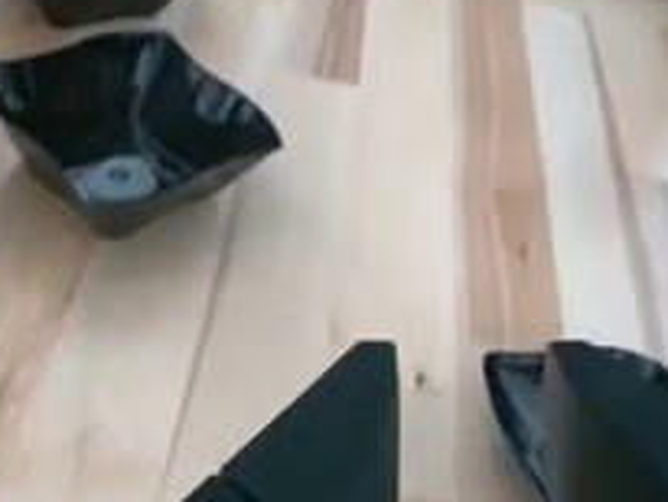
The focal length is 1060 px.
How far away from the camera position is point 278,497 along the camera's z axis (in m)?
0.072

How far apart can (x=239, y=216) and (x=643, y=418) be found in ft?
1.093

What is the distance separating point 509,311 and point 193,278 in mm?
121

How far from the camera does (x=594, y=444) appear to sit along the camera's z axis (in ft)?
0.285

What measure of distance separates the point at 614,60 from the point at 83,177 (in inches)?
12.70

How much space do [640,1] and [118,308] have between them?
43.5 centimetres

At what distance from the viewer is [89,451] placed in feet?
1.037

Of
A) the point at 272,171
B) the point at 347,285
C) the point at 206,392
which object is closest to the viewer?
the point at 206,392

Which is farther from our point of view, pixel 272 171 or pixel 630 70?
pixel 630 70

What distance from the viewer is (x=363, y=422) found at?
0.279ft

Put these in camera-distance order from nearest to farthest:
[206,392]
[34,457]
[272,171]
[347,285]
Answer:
[34,457] → [206,392] → [347,285] → [272,171]

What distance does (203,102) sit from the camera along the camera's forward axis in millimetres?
414

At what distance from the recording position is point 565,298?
1.377 ft

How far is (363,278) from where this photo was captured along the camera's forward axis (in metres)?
0.400

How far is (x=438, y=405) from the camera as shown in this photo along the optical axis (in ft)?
1.185

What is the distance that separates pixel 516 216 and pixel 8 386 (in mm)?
226

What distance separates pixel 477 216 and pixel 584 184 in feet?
0.225

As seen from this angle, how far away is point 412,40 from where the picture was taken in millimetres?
549

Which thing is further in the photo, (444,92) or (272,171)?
(444,92)

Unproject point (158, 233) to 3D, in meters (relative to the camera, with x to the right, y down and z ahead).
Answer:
(-0.064, -0.007, 0.392)

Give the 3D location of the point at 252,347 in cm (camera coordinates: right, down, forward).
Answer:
(-2.7, 3.2, 36.1)

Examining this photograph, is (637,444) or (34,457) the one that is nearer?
(637,444)

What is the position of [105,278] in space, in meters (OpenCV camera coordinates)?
(-0.078, 0.009, 0.369)
